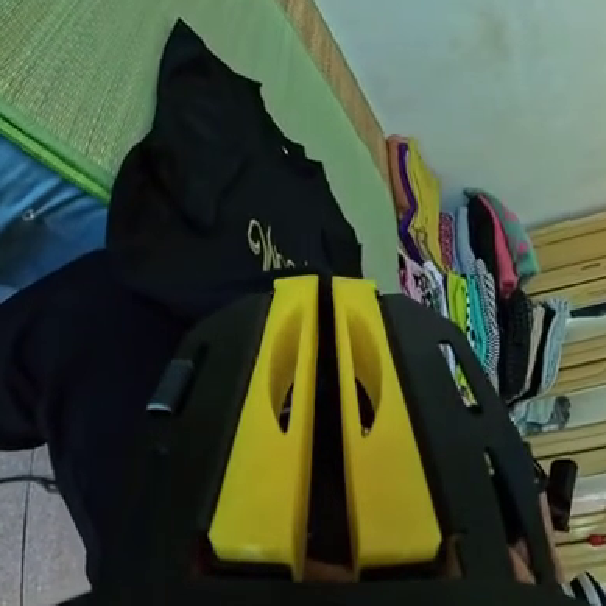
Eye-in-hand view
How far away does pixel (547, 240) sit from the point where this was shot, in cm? About 286 cm.
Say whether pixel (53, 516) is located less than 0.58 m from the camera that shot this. No.
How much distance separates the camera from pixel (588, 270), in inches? About 102 in.
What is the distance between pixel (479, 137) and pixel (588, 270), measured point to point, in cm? About 124 cm.
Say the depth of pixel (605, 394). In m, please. About 2.39 m.
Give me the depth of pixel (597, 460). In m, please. About 2.20 m.
